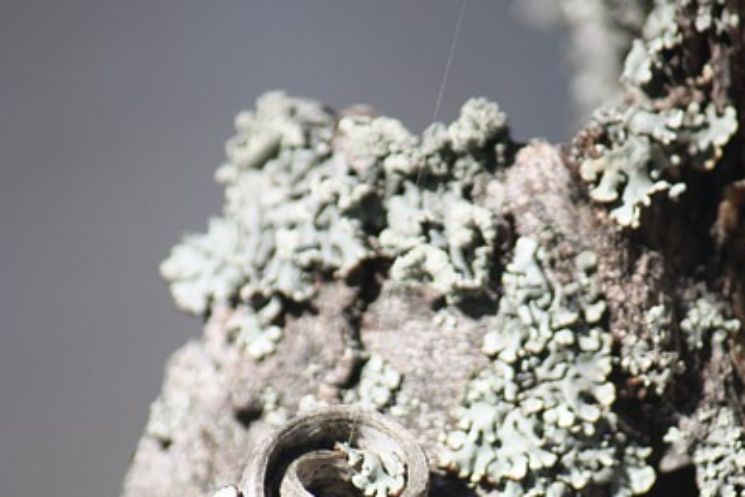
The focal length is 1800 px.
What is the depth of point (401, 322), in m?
0.117
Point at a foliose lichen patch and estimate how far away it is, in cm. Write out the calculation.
Location: (339, 212)
Edge pixels: (162, 266), (509, 155)
Span in the image = sqrt((509 - 162)**2 + (266 - 155)**2) = 364 px
True span ~ 2.4 cm
Distance = focal length * true span / span in the image = 1800 * 2.4 / 364 = 11.9 cm
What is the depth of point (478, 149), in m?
0.118
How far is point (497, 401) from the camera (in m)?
0.115
